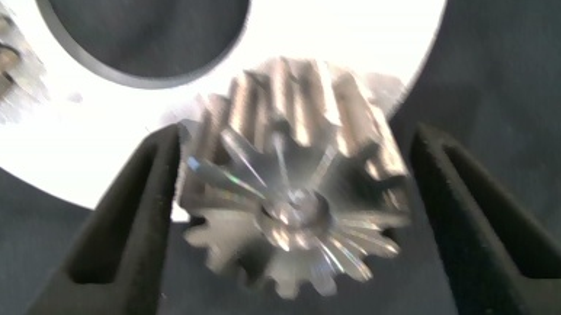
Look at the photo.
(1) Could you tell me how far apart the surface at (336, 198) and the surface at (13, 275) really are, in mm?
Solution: 132
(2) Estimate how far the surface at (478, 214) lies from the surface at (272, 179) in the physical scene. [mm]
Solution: 41
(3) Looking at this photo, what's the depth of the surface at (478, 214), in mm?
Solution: 92
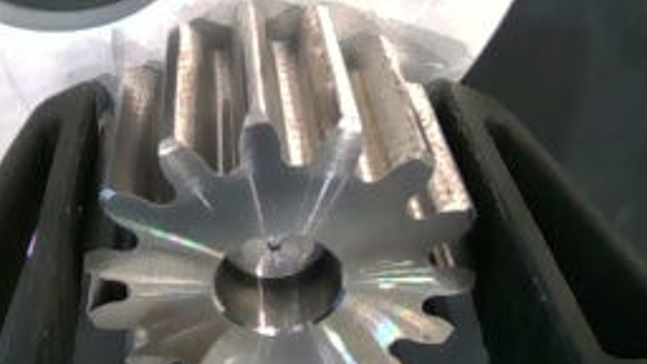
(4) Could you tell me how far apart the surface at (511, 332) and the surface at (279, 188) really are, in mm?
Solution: 30
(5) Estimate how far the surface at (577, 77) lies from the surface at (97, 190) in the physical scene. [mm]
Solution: 79
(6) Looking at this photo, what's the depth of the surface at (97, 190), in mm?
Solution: 105
